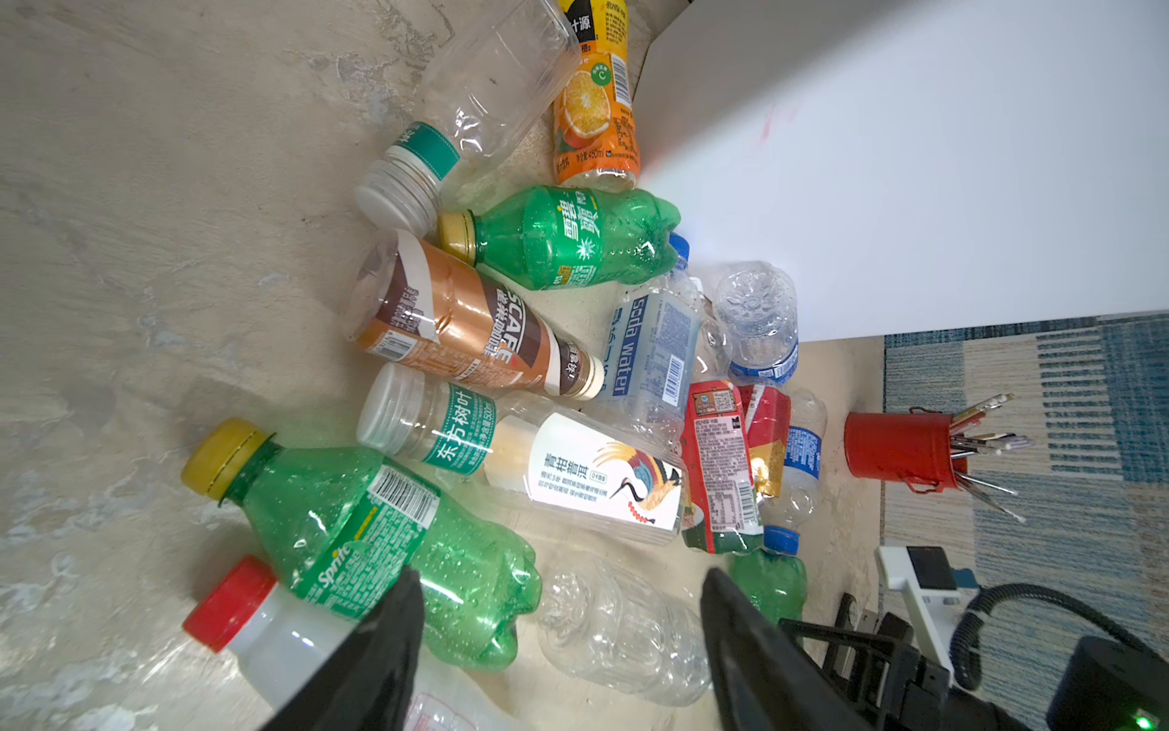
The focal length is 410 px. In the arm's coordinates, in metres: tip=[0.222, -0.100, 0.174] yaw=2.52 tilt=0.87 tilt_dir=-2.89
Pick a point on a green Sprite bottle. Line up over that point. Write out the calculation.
Green Sprite bottle: pixel (379, 526)
Going straight down, the gripper lands at: (408, 513)
Offset right in the picture: about -0.011 m
Offset up in the picture: about -0.003 m
Picture right, in the arm's axes = (cos(yaw), sin(yaw)) = (cos(2.52), sin(2.52)) = (-0.813, 0.582)
Picture up, in the arm's axes = (-sin(yaw), cos(yaw)) = (-0.582, -0.813)
Move = offset right * picture right + offset up * picture up = -0.011 * (-0.813, 0.582) + (-0.003) * (-0.582, -0.813) = (0.011, -0.004) m
Goal = tip + move = (0.222, -0.100) + (0.011, -0.004) = (0.233, -0.104) m
Distance to move = sqrt(0.011^2 + (-0.004)^2) = 0.012 m
Lined up before the move (within 0.02 m)? 0.012 < 0.02, so yes
